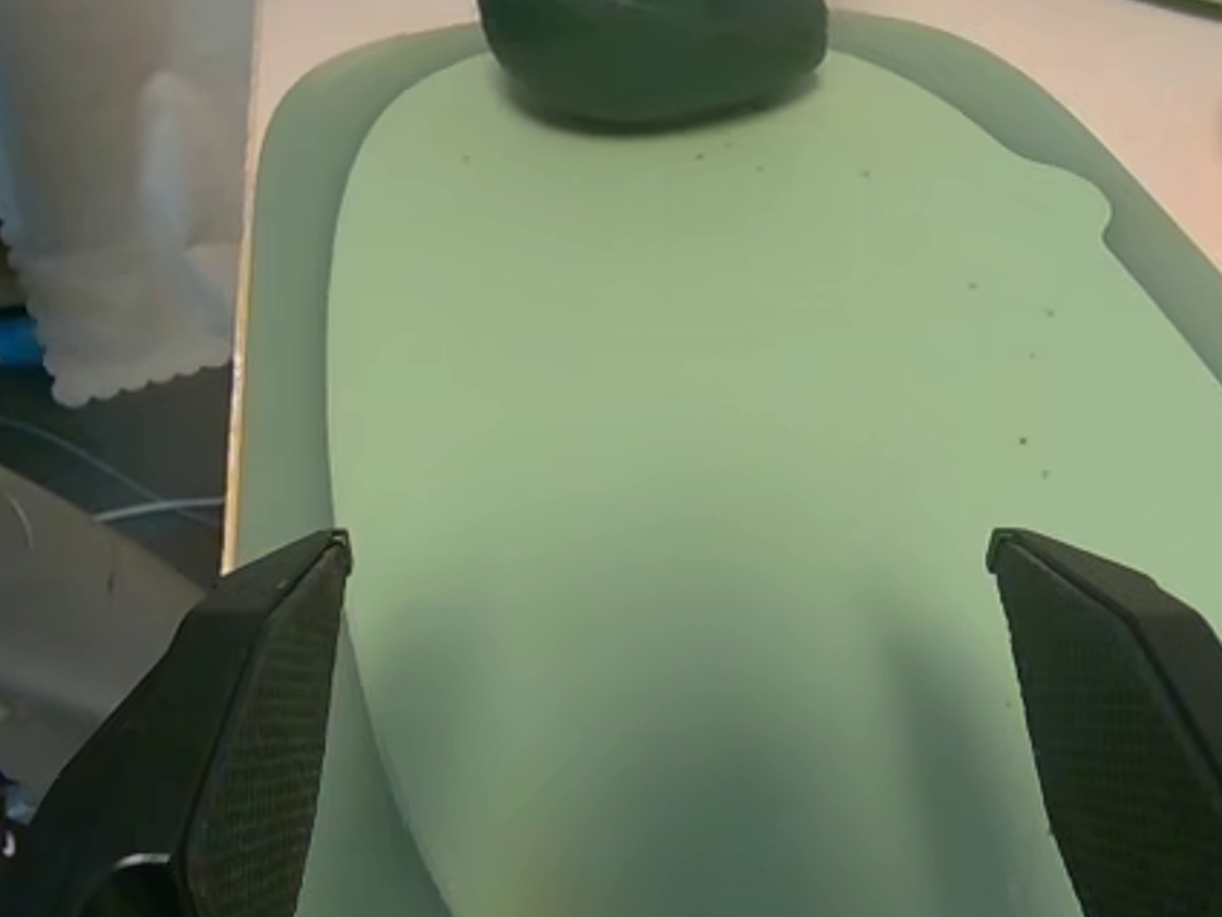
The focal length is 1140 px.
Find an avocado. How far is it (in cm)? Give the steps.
Location: (612, 21)
Endpoints: (479, 0), (822, 0)
Size in the image = 822 - 479 = 343 px
True size ~ 8.8 cm
Distance = focal length * true size / size in the image = 1140 * 8.8 / 343 = 29.2 cm
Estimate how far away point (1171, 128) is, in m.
0.32
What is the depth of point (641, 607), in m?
0.20
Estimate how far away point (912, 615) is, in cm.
19.9
